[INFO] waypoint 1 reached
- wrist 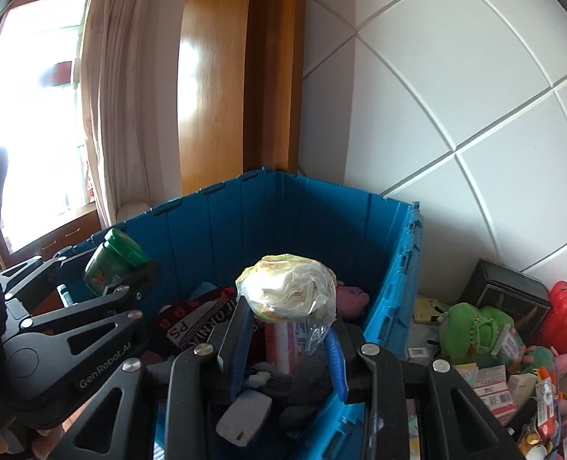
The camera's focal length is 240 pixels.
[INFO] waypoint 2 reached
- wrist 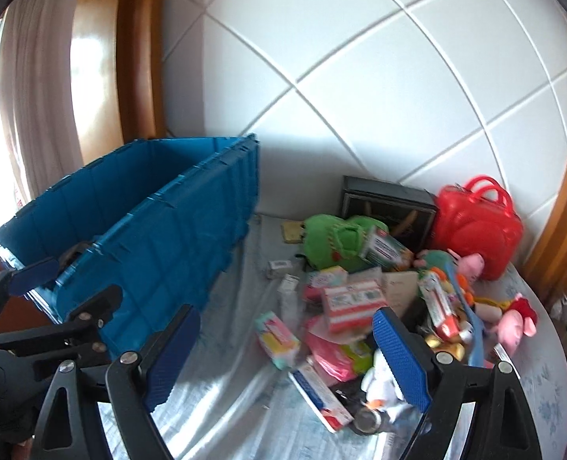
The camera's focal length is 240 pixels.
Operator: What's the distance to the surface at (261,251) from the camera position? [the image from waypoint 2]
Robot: ~67.6 centimetres
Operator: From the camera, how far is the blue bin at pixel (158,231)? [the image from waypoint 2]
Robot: ~27.4 centimetres
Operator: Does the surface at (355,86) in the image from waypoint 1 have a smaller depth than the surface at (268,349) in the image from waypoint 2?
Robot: no
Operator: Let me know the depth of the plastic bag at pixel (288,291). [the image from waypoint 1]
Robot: ~10.2 centimetres
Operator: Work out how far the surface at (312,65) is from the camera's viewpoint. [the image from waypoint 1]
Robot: ~59.4 centimetres
